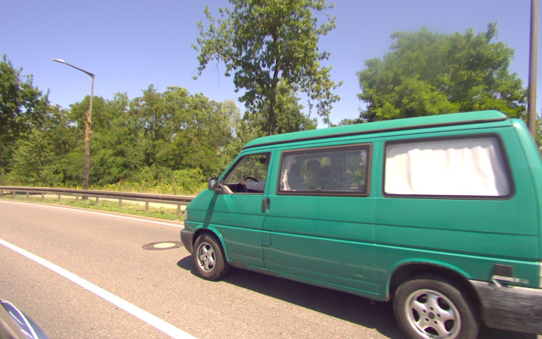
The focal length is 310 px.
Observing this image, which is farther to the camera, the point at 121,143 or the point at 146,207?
the point at 121,143

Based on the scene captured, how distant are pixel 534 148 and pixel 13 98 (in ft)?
92.1

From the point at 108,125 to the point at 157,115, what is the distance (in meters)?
10.1

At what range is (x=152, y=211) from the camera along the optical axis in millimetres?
12586

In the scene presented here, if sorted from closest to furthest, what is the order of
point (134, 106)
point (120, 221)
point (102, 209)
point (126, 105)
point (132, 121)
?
point (120, 221) < point (102, 209) < point (134, 106) < point (126, 105) < point (132, 121)

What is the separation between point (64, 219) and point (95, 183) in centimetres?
2438

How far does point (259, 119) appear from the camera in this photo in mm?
26458

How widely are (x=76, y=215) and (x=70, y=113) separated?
1461 inches

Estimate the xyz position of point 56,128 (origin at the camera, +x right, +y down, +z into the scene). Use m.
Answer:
(-28.22, -5.29, 41.14)

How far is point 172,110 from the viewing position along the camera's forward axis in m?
32.1

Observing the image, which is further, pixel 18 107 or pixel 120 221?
pixel 18 107

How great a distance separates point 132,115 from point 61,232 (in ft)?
97.1

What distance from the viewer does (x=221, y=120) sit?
32776mm

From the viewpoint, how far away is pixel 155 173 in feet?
101

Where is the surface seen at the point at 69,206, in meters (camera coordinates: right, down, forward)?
(-9.19, 1.64, 14.25)

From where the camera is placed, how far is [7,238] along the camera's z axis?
7.51m

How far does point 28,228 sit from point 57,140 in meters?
41.7

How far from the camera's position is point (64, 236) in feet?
25.7

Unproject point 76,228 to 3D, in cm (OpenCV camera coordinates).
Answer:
(-553, 162, 885)

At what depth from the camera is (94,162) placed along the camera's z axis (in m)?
32.2

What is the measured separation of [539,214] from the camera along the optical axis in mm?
2051

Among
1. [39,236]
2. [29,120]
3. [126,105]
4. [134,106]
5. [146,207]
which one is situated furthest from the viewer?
[126,105]

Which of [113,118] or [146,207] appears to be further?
[113,118]
